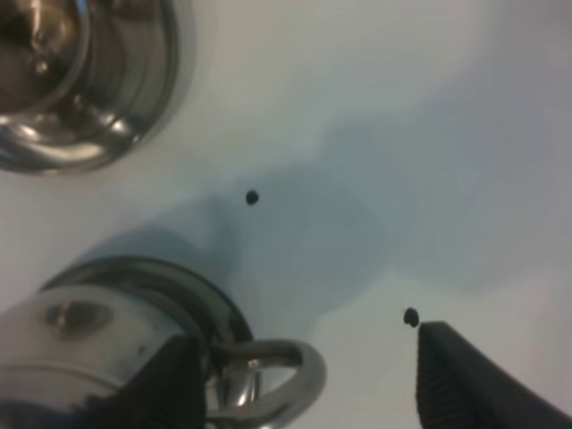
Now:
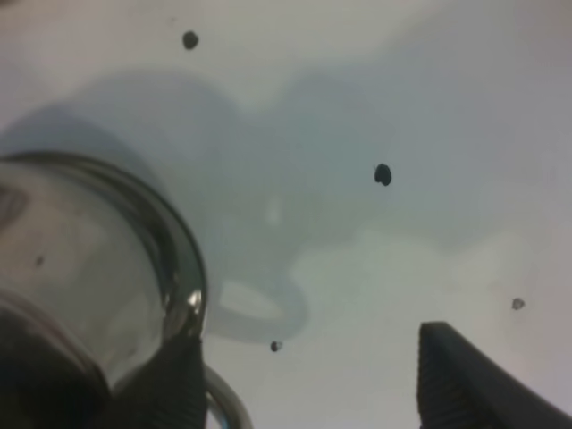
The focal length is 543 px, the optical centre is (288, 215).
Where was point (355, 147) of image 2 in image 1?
[386, 293]
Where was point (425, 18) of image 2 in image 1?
[450, 189]
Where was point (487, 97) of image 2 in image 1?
[503, 257]
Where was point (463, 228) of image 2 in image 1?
hidden
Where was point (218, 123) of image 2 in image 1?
[269, 265]
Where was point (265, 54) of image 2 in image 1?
[314, 211]
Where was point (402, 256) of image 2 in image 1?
hidden
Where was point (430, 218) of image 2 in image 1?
hidden
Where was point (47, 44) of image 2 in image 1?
[135, 195]
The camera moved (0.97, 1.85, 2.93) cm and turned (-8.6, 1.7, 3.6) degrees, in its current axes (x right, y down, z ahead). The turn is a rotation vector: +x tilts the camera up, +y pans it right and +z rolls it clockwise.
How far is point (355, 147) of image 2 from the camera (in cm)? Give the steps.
Match in image 1: (386, 293)
Lens distortion: small
Without the rotation = (386, 293) rotated by (8.6, -1.7, -3.6) degrees = (371, 205)
Parallax in y = 205 - 147 = 58 px
Pixels from centre = 205 - 215 = -10 px
Depth = (focal length * move down - pixels from centre * move ahead) / parallax = (543 * 1.85 - (-10) * 2.93) / 58 = (1004.55 - (-29.3)) / 58 = 1033.85 / 58 = 17.8 cm
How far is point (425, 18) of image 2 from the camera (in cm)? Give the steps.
Match in image 1: (450, 189)
Lens distortion: small
Without the rotation = (450, 189) rotated by (8.6, -1.7, -3.6) degrees = (431, 97)
Parallax in y = 97 - 18 = 79 px
Pixels from centre = 97 - 215 = -118 px
Depth = (focal length * move down - pixels from centre * move ahead) / parallax = (543 * 1.85 - (-118) * 2.93) / 79 = (1004.55 - (-345.74)) / 79 = 1350.29 / 79 = 17.1 cm
